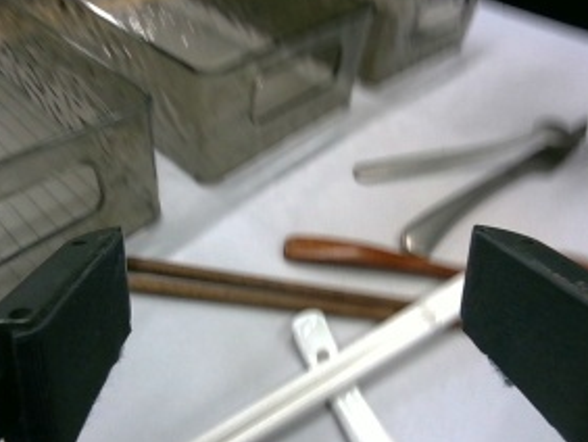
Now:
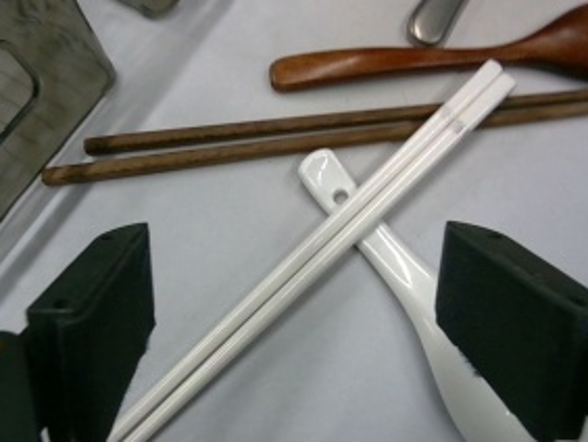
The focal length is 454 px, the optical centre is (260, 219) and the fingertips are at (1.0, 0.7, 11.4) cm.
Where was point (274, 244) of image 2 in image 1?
[254, 384]
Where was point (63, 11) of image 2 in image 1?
[141, 159]
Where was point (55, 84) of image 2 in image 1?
[111, 208]
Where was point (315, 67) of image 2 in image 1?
[322, 249]
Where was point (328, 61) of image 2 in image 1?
[332, 246]
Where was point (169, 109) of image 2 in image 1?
[195, 252]
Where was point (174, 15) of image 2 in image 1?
[217, 186]
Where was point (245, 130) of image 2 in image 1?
[253, 282]
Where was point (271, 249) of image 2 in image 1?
[251, 388]
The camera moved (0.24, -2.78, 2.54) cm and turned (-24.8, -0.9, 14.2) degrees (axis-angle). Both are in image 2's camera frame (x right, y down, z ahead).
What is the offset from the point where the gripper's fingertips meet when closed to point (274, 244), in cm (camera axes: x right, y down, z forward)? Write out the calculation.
In image 1: (254, 384)
Lens distortion: small
Without the rotation = (254, 384) rotated by (24.8, 0.9, -14.2) degrees = (276, 178)
Shift in y = 178 − 244 = -66 px
Pixels from centre = 178 − 219 = -41 px
Depth = (focal length × move down − pixels from centre × move ahead) ÷ shift = (454 × (-2.78) − (-41) × 2.54) ÷ (-66) = (-1262.12 − (-104.14)) ÷ (-66) = -1157.98 ÷ (-66) = 17.5 cm
Right of the camera = (x − centre x) × depth ÷ focal length = (274 − 260) × 17.5 ÷ 454 = 0.5 cm
Down from the camera = (y − centre y) × depth ÷ focal length = (244 − 219) × 17.5 ÷ 454 = 1.0 cm
Offset = (right, down, depth) − fingertips = (0.5, 1.0, 17.5) − (1.0, 0.7, 11.4) = (-0.5, 0.3, 6.1) cm
If I closed now, would that point be between the fingertips? no
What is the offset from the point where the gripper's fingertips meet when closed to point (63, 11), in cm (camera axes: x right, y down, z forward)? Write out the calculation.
In image 1: (141, 159)
Lens distortion: small
Without the rotation = (141, 159) rotated by (24.8, 0.9, -14.2) degrees = (91, -27)
Shift in y = -27 − 11 = -38 px
Pixels from centre = -27 − 219 = -246 px
Depth = (focal length × move down − pixels from centre × move ahead) ÷ shift = (454 × (-2.78) − (-246) × 2.54) ÷ (-38) = (-1262.12 − (-624.84)) ÷ (-38) = -637.28 ÷ (-38) = 16.8 cm
Right of the camera = (x − centre x) × depth ÷ focal length = (63 − 260) × 16.8 ÷ 454 = -7.3 cm
Down from the camera = (y − centre y) × depth ÷ focal length = (11 − 219) × 16.8 ÷ 454 = -7.7 cm
Offset = (right, down, depth) − fingertips = (-7.3, -7.7, 16.8) − (1.0, 0.7, 11.4) = (-8.3, -8.4, 5.4) cm
If I closed now, would that point be between the fingertips? no
